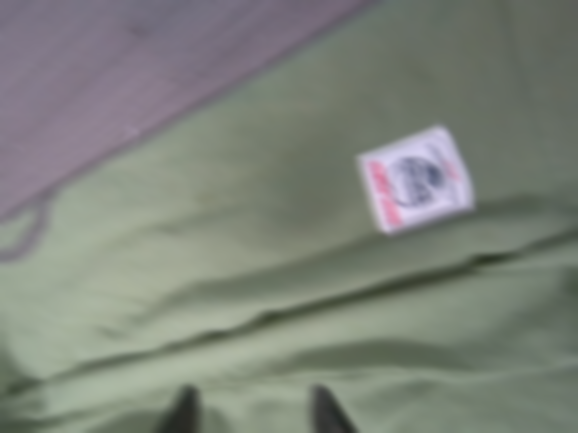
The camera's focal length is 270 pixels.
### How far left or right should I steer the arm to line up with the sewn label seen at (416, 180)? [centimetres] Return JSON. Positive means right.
{"right_cm": 8.1}

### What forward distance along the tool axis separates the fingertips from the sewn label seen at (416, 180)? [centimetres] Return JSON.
{"result_cm": 7.5}

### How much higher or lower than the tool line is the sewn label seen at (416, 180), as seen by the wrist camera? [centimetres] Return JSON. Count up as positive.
{"up_cm": 5.1}

